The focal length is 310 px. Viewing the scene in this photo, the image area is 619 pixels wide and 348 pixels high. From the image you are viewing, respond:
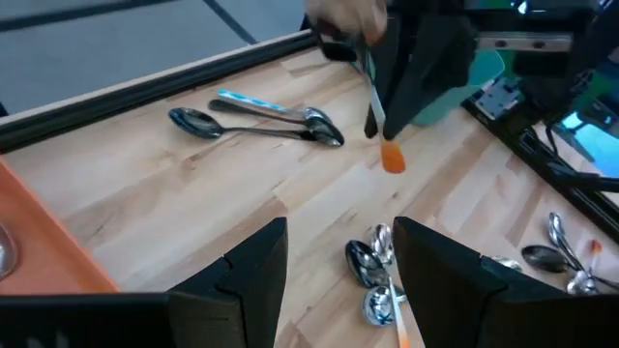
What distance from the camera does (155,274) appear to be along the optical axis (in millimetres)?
308

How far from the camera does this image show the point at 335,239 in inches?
15.52

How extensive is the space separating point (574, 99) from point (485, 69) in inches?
6.15

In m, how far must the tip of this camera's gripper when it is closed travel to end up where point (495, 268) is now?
0.05

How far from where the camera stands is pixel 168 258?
320mm

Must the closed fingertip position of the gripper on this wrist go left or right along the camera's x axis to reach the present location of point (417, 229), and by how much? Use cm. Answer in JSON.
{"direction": "right", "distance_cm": 2.1}

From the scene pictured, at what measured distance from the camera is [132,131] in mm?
379

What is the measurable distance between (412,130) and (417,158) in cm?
6.0

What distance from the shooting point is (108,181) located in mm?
340

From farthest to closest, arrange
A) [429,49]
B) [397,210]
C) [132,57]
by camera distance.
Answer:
[132,57]
[397,210]
[429,49]

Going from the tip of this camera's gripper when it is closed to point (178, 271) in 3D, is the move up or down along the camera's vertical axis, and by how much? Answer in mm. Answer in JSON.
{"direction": "down", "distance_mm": 76}

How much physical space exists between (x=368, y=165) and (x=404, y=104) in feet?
0.95

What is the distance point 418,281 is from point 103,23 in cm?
200.5

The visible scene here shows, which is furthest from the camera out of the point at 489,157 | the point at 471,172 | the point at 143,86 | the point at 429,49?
the point at 489,157

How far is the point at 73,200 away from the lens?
31.7 cm

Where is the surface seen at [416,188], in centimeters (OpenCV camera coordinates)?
(16.2, 1.7, 48.9)

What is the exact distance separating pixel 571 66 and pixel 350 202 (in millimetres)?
283

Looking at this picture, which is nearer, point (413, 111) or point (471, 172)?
point (413, 111)

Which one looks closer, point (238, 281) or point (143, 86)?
point (238, 281)

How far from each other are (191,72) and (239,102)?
7.6 cm

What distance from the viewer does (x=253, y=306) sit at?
0.216 ft

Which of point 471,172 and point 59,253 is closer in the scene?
point 59,253

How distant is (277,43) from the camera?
0.54m

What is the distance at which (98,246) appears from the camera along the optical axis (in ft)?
1.00

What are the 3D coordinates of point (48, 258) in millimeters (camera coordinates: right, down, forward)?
(-240, 74, 282)

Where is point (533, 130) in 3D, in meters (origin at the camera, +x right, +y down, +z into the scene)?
(0.457, -0.096, 0.642)

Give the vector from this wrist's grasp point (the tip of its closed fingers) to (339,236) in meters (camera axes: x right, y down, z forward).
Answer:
(0.025, 0.056, 0.290)
